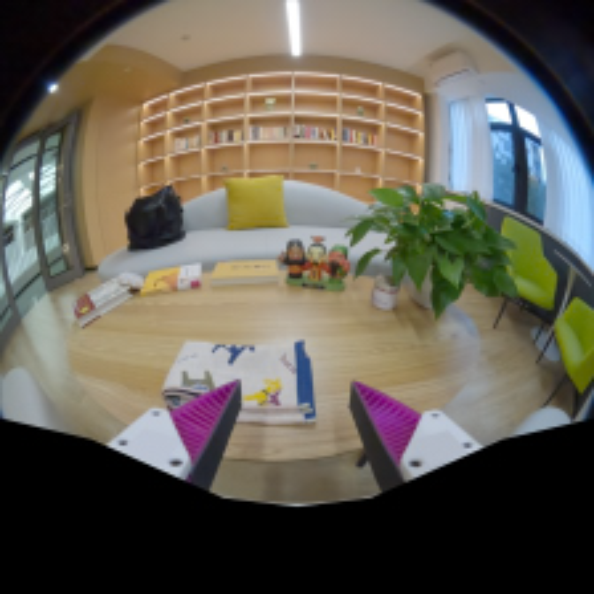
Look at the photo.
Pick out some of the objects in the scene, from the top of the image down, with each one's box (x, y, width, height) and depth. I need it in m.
wooden bookshelf: [138, 72, 286, 130]; 2.404 m
yellow pillow: [225, 175, 64, 56]; 1.419 m
light gray sofa: [98, 180, 292, 101]; 1.558 m
green potted plant: [347, 183, 170, 135]; 0.408 m
black backpack: [125, 186, 61, 63]; 1.071 m
colorful cartoon figurine: [302, 236, 27, 48]; 0.674 m
colorful cartoon figurine: [278, 239, 30, 39]; 0.653 m
colorful cartoon figurine: [329, 244, 21, 40]; 0.636 m
yellow book: [209, 260, 69, 26]; 0.698 m
yellow book: [141, 263, 61, 34]; 0.671 m
small white jar: [371, 276, 29, 34]; 0.562 m
folded white printed cloth: [162, 342, 154, 82]; 0.356 m
colorful cartoon figurine: [244, 379, 37, 27]; 0.336 m

